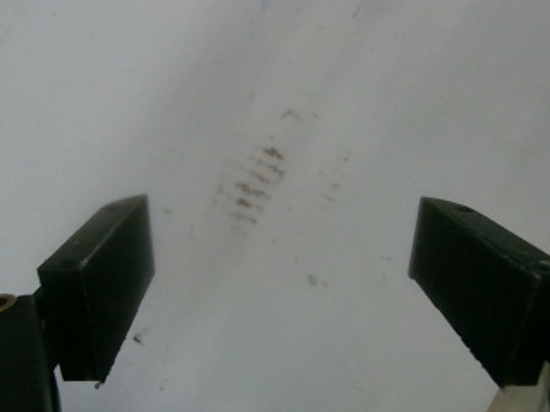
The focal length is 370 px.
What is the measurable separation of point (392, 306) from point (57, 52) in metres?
0.333

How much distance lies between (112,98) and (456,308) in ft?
0.935

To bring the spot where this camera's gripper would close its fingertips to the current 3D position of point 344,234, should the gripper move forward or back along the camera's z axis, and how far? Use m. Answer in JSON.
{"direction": "forward", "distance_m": 0.178}

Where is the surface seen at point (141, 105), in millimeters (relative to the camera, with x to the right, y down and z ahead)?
(-106, -80, 289)

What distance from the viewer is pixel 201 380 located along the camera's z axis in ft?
0.932

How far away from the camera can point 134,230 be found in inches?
3.56

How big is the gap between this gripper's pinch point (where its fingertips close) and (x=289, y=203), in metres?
0.177

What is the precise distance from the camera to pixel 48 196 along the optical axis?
284 mm

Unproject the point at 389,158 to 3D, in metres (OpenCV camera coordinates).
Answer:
(0.087, -0.036, 0.295)

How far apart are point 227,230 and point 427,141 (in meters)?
0.168

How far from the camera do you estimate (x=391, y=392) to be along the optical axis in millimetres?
288

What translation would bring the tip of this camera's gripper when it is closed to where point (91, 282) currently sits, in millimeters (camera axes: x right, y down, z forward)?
(-36, 7, -44)

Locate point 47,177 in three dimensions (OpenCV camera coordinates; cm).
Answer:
(-18.3, -2.3, 28.5)

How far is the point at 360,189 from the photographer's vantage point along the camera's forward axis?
0.962ft

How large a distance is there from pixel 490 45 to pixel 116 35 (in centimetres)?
29.5

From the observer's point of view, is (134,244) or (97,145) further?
(97,145)

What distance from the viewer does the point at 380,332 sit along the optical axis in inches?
11.41

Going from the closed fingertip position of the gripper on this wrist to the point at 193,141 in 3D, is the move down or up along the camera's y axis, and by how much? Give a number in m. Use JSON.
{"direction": "up", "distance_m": 0.058}

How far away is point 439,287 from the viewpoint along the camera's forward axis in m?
0.096

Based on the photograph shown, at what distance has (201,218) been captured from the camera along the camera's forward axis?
0.288 meters

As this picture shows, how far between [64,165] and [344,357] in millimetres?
266

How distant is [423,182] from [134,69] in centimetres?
24.3

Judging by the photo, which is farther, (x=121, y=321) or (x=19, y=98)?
(x=19, y=98)

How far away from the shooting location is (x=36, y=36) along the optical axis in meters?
0.288
